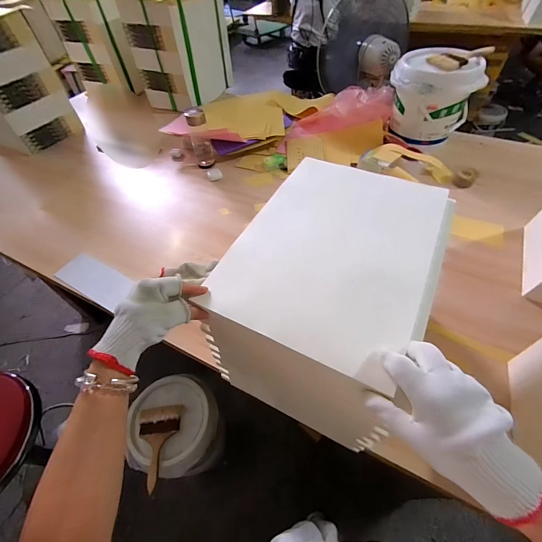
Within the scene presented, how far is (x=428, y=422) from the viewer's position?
0.25 m

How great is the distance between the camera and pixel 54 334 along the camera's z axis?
63.49 inches

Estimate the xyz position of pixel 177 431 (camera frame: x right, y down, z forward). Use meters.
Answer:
(-0.277, 0.475, 0.862)

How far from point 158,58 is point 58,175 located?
2.246 ft

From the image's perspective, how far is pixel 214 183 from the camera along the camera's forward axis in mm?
1037

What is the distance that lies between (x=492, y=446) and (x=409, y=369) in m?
0.08

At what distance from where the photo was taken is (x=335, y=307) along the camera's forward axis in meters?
0.39

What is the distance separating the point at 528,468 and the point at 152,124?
1.94m

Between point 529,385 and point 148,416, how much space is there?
3.040 feet

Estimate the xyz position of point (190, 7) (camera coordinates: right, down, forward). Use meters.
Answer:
(-0.344, -1.119, 1.238)

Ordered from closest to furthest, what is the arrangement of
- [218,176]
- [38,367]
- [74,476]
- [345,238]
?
[74,476]
[345,238]
[218,176]
[38,367]

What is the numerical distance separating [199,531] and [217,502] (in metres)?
0.10

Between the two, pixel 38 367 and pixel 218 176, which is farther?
pixel 38 367

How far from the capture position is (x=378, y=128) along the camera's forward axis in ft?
3.53

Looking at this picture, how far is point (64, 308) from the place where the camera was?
164.4cm

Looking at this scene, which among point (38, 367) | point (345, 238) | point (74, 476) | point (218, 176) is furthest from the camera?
point (38, 367)

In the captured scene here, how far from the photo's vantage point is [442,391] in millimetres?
255

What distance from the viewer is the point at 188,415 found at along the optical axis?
0.89m

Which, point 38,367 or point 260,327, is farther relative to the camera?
point 38,367

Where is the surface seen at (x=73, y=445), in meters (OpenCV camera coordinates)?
(-0.191, 0.169, 0.282)

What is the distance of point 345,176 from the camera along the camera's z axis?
0.55 meters

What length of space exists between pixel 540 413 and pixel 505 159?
995mm

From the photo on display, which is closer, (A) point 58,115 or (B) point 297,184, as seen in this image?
(B) point 297,184
